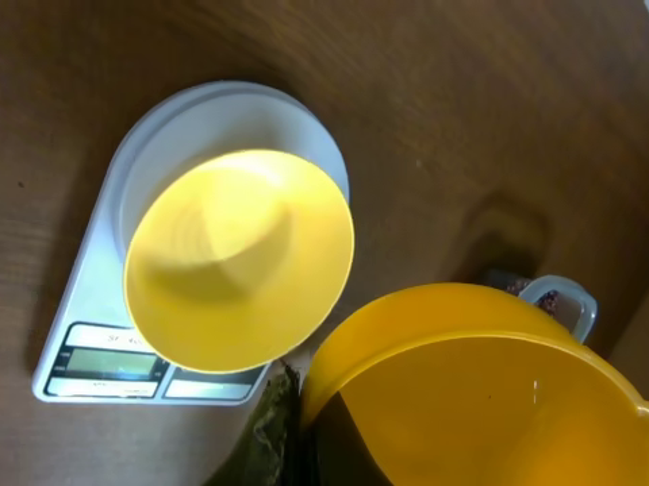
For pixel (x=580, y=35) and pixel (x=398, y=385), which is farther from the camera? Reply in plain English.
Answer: Pixel (x=580, y=35), by depth.
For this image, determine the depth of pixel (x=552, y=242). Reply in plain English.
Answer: 531 mm or so.
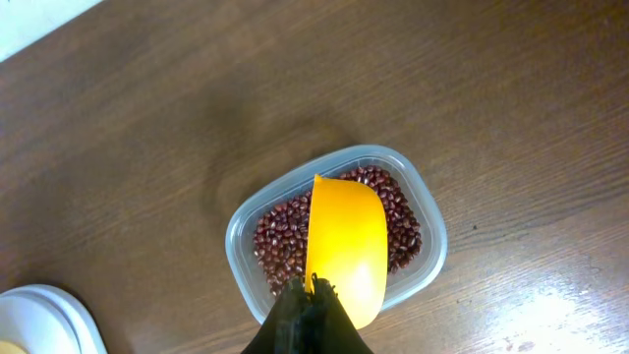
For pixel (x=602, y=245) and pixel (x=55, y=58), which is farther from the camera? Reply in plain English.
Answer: Pixel (x=55, y=58), by depth.
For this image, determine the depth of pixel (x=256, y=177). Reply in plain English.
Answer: 326 mm or so.
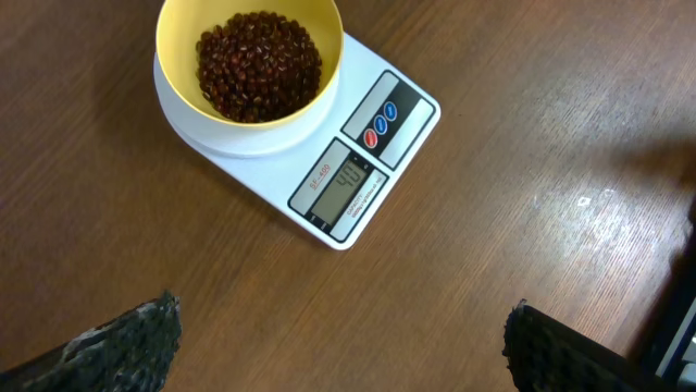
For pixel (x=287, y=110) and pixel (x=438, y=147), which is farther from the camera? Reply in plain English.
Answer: Pixel (x=438, y=147), by depth.
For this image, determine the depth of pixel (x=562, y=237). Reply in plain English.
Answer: 312 mm or so.
